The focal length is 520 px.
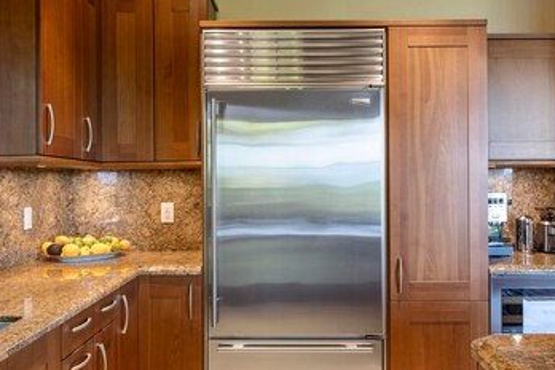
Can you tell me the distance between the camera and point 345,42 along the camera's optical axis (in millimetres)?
2561

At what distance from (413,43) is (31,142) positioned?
1.81 m

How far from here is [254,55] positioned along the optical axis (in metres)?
2.57

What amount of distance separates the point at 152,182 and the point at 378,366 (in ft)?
5.43

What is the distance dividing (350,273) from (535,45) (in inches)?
63.7

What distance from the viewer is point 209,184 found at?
252 centimetres

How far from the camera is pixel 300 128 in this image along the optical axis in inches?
99.1

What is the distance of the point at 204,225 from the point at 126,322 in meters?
0.57

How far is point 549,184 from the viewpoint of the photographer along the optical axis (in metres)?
3.10

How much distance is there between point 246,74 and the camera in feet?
8.41

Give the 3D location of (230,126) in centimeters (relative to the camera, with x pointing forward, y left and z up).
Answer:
(253, 23, 28)

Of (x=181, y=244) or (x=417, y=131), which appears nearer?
(x=417, y=131)

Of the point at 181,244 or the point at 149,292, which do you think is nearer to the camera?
the point at 149,292

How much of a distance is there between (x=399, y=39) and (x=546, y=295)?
4.81ft

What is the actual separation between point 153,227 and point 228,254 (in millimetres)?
780

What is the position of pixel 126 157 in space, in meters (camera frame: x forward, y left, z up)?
(2.78, 0.81, 0.15)

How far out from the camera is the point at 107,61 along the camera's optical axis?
9.12 feet

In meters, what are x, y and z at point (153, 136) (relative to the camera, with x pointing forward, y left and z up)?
(2.78, 0.66, 0.26)

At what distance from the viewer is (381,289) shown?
2.53 m

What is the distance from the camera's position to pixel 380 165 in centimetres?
252
